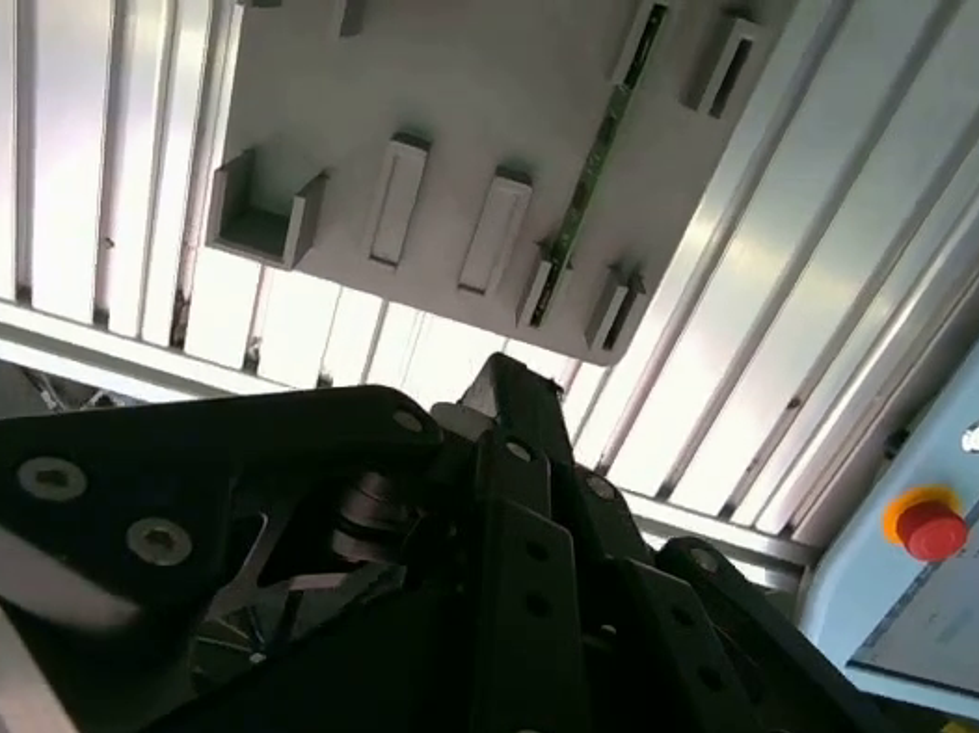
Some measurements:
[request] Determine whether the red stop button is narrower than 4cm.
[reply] yes
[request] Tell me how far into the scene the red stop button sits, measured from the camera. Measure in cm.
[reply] The camera is 35.1cm from the red stop button.
